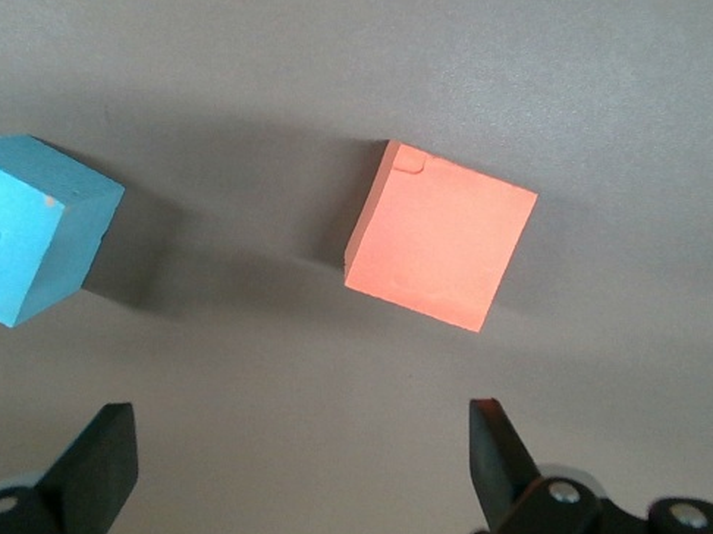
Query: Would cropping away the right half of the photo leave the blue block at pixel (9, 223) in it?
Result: yes
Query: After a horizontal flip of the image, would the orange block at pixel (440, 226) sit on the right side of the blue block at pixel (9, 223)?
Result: no
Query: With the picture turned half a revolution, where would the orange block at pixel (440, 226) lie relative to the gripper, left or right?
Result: left
